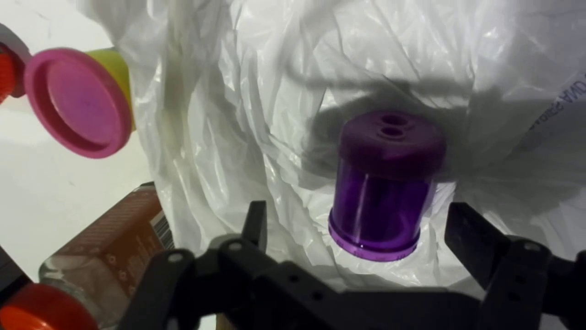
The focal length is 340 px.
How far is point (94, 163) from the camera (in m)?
0.250
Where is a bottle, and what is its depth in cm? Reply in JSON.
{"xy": [90, 274], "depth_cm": 16.8}
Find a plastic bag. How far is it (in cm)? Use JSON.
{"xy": [257, 71], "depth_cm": 17.2}
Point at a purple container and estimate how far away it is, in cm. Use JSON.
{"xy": [391, 141], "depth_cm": 14.0}
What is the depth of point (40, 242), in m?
0.334
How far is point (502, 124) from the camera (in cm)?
14.9
